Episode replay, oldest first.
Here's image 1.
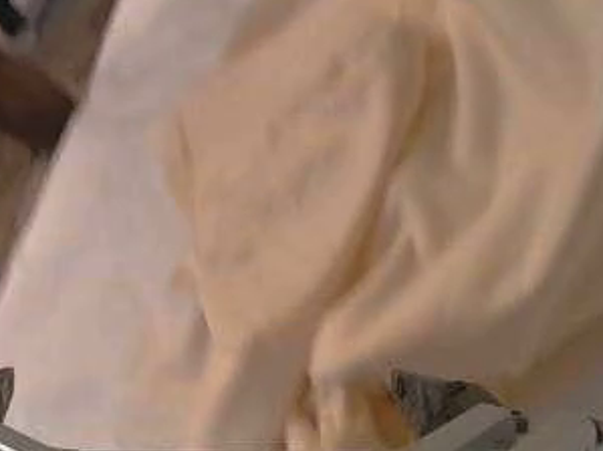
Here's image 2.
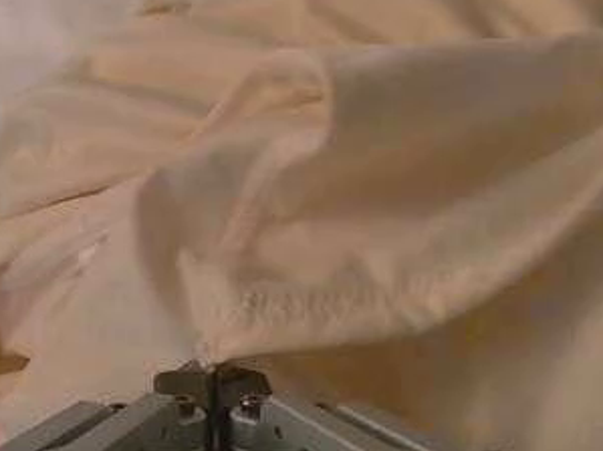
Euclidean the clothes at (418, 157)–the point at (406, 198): 1.1 centimetres
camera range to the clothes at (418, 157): 20.4 centimetres
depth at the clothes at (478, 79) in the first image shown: 35.0 centimetres
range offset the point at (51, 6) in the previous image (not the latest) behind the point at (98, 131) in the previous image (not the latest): 317.6 centimetres
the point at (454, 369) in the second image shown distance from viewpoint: 21.1 centimetres
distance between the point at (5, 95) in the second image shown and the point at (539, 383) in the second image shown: 41.7 centimetres
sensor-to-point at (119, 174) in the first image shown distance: 64.2 centimetres
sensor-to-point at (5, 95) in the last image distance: 51.0 centimetres
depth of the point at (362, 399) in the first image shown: 33.2 centimetres
